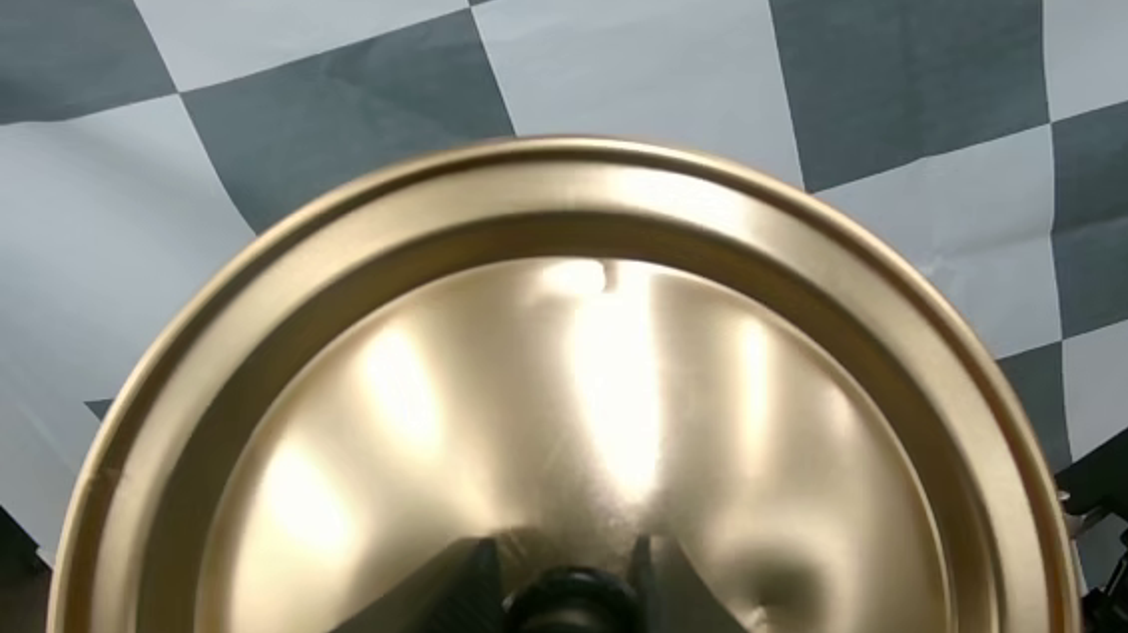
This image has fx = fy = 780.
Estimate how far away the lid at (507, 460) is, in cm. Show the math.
True size: about 16.8 cm
Endpoints: (109, 419), (1058, 517)
Size in the image = sqrt((1058 - 109)^2 + (517 - 419)^2) = 954 px
Distance = focal length * true size / size in the image = 780 * 16.8 / 954 = 13.7 cm
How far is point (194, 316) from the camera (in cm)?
13.9
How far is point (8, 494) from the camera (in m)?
0.46
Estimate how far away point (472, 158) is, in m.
0.14
